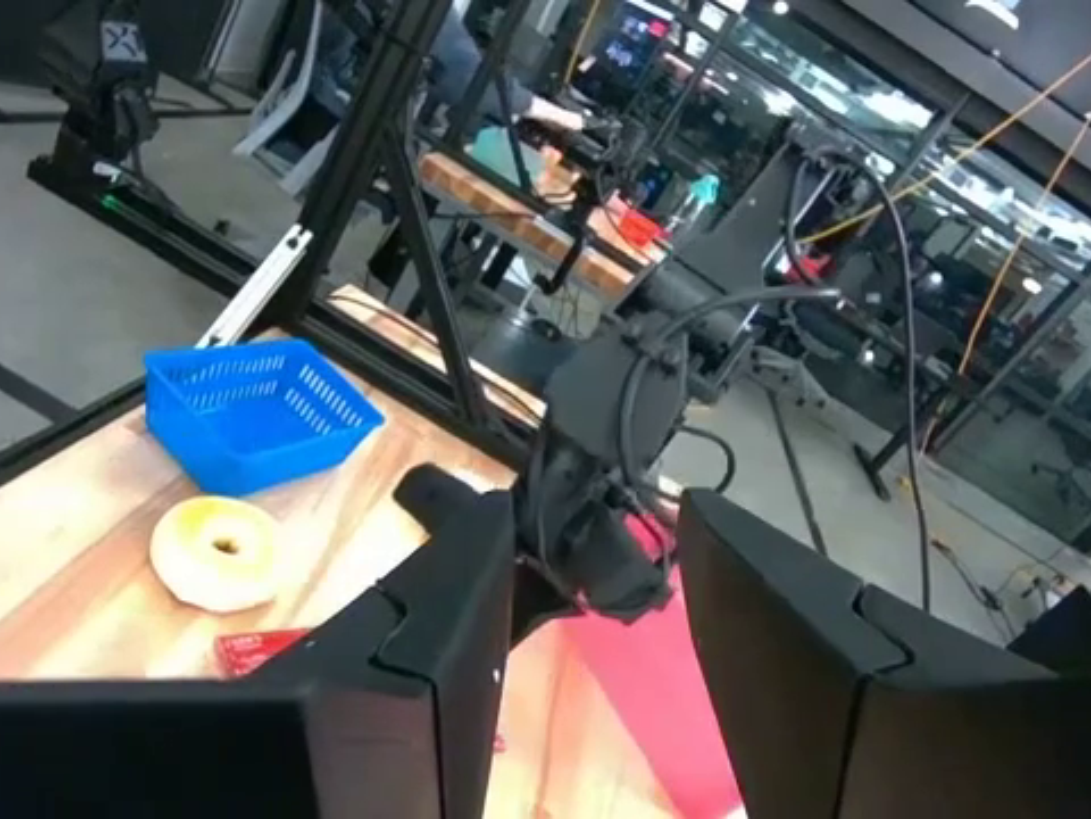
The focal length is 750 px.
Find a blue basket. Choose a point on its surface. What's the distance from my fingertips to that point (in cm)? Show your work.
Where the fingertips would meet: pixel (612, 536), depth ≈ 10.9 cm
Blue basket: pixel (260, 419), depth ≈ 61.5 cm
Ahead = object depth - fingertip depth = 61.5 - 10.9 = 50.6 cm
Right of the fingertips ≈ -24.3 cm
Down from the fingertips ≈ -1.0 cm
Distance = sqrt(ahead^2 + right^2 + down^2) = sqrt(50.6^2 + (-24.3)^2 + (-1.0)^2) = 56.1 cm
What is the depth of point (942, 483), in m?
4.153
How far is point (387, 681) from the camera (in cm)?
5.7
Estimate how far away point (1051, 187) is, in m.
3.499
